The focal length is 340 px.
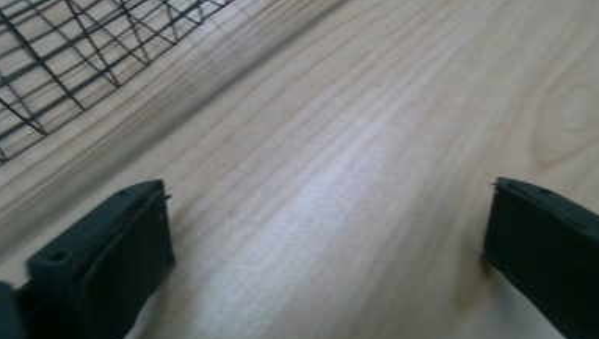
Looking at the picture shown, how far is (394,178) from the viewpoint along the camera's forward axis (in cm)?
10.9

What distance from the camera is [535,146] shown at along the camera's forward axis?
117mm

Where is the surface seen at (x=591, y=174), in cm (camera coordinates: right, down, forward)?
(9.5, 0.2, 11.2)

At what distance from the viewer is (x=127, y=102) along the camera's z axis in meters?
0.12

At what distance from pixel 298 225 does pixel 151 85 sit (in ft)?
0.24

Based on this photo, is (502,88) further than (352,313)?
Yes

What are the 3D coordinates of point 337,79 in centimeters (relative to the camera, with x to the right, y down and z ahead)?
(1.4, -3.3, 12.5)

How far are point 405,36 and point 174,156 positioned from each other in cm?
10.0

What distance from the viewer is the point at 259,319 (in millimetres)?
88

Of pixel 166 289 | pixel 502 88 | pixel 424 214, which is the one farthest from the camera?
pixel 502 88

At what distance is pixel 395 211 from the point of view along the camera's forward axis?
0.341 feet

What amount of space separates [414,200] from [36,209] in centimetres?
11.4

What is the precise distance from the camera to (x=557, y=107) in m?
0.13

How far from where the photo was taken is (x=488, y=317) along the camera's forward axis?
3.39 inches

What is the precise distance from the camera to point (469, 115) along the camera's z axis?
0.400ft

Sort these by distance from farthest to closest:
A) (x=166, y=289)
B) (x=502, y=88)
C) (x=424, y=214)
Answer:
(x=502, y=88) > (x=424, y=214) > (x=166, y=289)

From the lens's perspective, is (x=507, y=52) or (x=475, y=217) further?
(x=507, y=52)

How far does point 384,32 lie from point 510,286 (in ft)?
0.33

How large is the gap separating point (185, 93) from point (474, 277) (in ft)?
0.34

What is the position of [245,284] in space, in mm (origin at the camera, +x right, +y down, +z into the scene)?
(-15, 31, 92)

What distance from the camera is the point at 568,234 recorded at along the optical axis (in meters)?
0.07

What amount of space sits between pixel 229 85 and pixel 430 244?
0.276ft

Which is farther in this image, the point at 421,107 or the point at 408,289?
the point at 421,107
